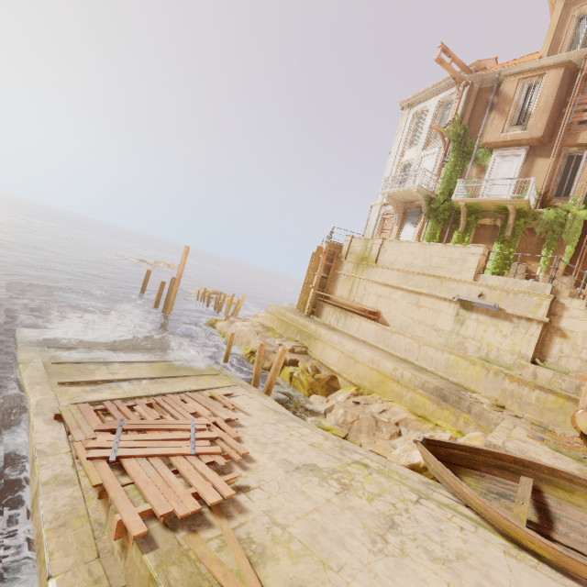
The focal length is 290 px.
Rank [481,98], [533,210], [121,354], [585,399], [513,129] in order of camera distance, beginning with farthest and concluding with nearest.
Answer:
1. [481,98]
2. [513,129]
3. [533,210]
4. [121,354]
5. [585,399]

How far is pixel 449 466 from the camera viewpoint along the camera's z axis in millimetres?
6754

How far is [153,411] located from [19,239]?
1975 inches

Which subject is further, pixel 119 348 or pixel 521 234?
pixel 521 234

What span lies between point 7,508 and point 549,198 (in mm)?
23066

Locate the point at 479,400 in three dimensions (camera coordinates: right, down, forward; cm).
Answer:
(635, 365, 1003)

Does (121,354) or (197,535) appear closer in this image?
(197,535)

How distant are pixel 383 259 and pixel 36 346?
15990 mm

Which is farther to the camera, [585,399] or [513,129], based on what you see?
[513,129]

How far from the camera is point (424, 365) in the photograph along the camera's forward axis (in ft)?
41.7

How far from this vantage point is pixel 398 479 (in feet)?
22.4

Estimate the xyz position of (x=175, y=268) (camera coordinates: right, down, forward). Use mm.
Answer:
(-22525, -4821, 56094)

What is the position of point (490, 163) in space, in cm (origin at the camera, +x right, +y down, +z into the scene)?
(1157, -763, 1727)

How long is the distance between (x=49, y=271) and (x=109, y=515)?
1247 inches

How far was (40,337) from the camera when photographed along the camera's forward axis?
12.2 m

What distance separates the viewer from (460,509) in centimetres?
600

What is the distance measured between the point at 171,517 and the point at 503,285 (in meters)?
12.6

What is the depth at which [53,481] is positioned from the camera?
5367 mm

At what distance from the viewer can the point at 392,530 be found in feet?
16.9

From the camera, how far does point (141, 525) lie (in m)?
4.18

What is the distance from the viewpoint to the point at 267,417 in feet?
31.2

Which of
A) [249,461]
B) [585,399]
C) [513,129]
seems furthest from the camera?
[513,129]

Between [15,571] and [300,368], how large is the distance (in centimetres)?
1055
